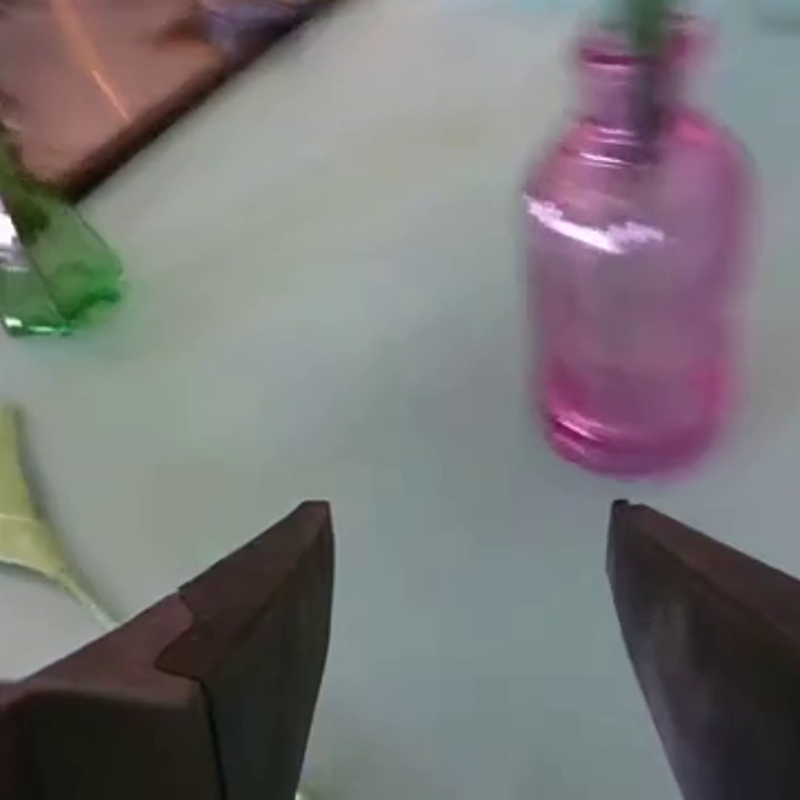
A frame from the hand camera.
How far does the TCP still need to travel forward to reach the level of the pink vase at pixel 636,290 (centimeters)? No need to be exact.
9 cm
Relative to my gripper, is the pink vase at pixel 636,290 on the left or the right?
Right
